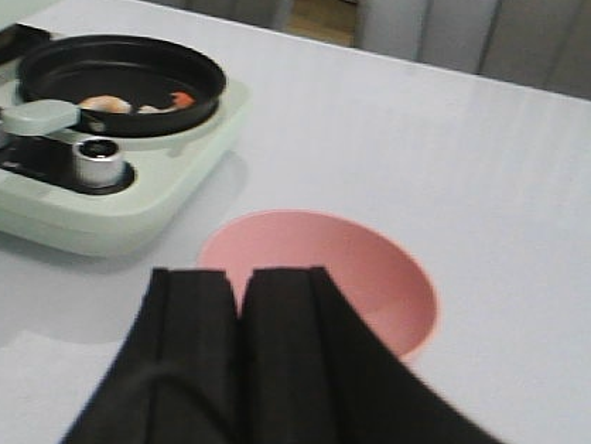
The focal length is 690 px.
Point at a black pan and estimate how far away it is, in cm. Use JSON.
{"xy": [140, 71], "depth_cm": 61.6}
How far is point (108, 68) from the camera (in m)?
0.61
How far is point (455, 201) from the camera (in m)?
0.59
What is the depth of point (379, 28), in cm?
122.8
